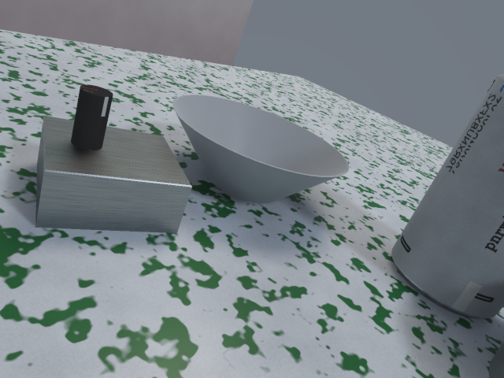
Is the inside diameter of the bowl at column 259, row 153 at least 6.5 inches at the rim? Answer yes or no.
no
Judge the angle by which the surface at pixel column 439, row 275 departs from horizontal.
roughly 90 degrees
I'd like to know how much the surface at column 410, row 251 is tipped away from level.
roughly 90 degrees
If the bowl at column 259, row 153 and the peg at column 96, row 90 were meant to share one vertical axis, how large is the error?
roughly 4.4 inches
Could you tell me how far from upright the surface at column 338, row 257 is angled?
roughly 90 degrees
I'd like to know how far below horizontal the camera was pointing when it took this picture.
roughly 23 degrees
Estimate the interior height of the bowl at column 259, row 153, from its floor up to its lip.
roughly 1.4 inches
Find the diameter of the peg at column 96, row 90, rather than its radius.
roughly 0.5 inches
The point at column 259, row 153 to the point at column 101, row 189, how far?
roughly 6.0 inches
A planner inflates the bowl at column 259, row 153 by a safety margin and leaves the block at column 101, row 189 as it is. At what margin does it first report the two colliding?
roughly 0.5 inches
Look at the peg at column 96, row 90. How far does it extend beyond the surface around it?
roughly 1.0 inches
